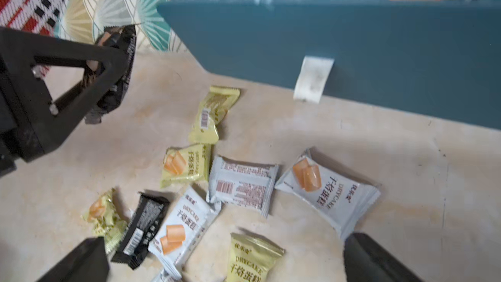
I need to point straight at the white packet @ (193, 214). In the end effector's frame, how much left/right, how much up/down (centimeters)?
3.5 to the left, 14.5 down
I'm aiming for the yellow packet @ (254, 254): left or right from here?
right
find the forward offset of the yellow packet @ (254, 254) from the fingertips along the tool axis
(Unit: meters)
0.101
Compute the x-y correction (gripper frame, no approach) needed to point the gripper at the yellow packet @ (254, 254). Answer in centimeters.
3.0 to the right, 13.9 down
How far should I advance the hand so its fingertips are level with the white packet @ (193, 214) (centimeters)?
15.2
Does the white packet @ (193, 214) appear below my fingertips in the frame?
no
